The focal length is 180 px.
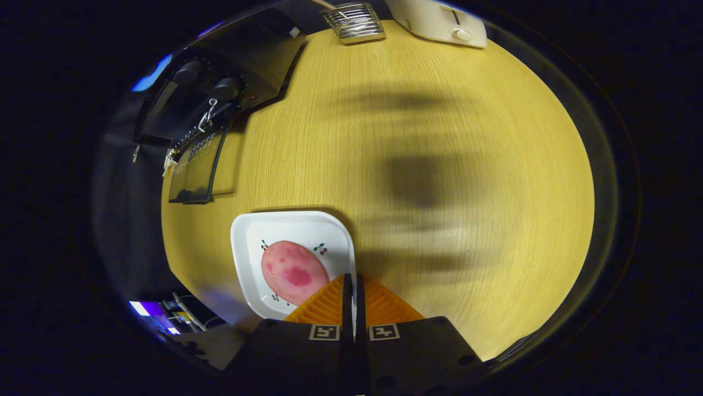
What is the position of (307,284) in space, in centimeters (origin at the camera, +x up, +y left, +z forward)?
(-9.6, 4.9, 15.3)

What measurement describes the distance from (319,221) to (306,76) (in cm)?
20.0

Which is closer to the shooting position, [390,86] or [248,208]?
[390,86]

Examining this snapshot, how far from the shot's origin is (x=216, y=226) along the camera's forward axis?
0.742 feet

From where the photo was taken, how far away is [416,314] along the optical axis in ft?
0.254

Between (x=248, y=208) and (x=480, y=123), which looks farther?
(x=248, y=208)

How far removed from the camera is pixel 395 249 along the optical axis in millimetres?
142

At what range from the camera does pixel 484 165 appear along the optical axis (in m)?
0.120

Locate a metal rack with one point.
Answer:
[354, 21]

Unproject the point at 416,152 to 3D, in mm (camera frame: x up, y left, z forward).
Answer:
(46, -50, 138)

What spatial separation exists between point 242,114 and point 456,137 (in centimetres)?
27.9

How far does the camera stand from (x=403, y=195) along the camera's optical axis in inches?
5.55

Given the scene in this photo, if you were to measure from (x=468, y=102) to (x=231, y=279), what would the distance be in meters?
0.439

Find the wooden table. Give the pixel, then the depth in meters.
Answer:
(439,192), 0.132 meters

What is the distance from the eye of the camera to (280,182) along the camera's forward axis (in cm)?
17.8

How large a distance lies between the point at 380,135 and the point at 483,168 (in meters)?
0.098

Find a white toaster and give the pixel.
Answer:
(439,21)

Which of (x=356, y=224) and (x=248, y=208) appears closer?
(x=356, y=224)

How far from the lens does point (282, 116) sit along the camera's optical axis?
0.561 ft

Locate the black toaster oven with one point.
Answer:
(219, 93)

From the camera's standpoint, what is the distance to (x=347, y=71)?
146 millimetres
